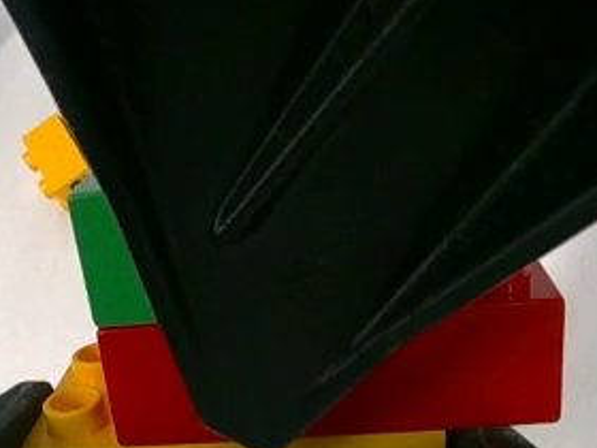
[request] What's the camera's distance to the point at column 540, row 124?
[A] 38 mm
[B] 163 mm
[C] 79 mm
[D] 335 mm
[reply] C
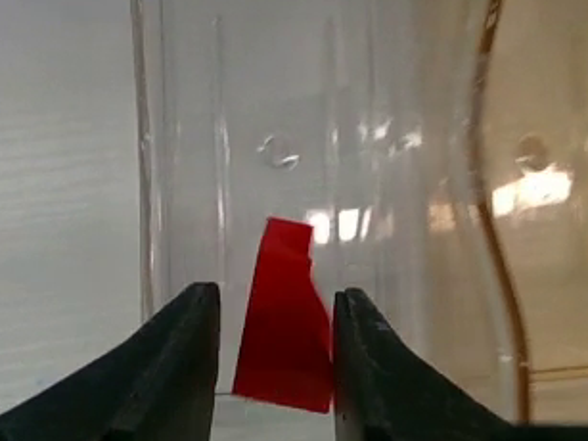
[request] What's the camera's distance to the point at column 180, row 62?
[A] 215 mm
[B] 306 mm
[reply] A
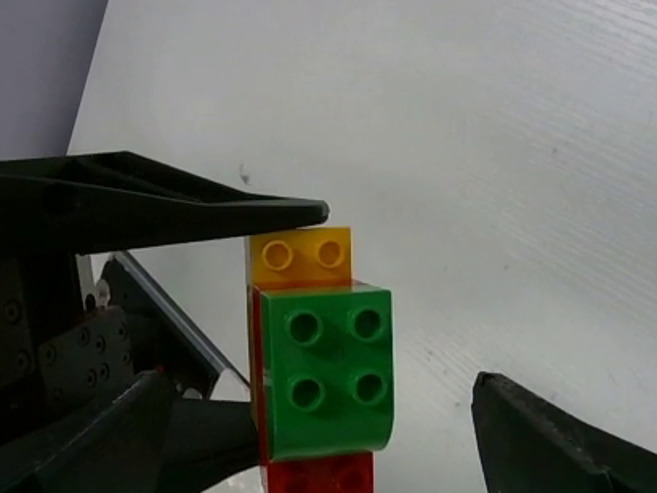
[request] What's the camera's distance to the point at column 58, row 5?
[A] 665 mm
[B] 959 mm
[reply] A
